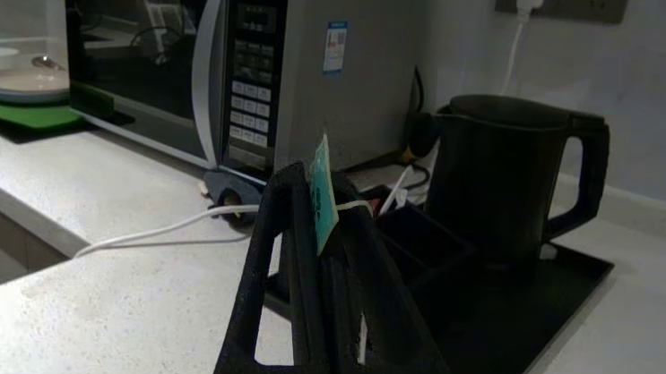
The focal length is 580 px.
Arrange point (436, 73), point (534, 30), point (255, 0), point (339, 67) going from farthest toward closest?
point (436, 73), point (534, 30), point (339, 67), point (255, 0)

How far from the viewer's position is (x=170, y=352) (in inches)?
18.52

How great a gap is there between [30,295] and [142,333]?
12.4cm

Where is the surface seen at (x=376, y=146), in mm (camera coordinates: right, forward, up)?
(65, 922, 61)

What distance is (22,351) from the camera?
0.446m

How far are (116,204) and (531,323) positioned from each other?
0.494 meters

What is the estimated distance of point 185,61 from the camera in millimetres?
774

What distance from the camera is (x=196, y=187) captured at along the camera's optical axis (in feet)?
2.632

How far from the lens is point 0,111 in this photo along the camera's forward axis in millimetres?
957

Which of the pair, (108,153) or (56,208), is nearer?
(56,208)

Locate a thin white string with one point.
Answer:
(353, 204)

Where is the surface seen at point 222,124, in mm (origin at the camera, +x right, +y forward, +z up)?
(-144, 754, 80)

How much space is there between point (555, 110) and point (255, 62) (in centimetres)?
33.4

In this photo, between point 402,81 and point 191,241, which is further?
point 402,81

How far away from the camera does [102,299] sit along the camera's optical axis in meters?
0.527

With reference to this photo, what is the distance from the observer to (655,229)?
2.742 feet

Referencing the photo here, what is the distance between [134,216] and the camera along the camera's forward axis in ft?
2.270

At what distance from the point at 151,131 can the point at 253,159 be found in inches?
8.17
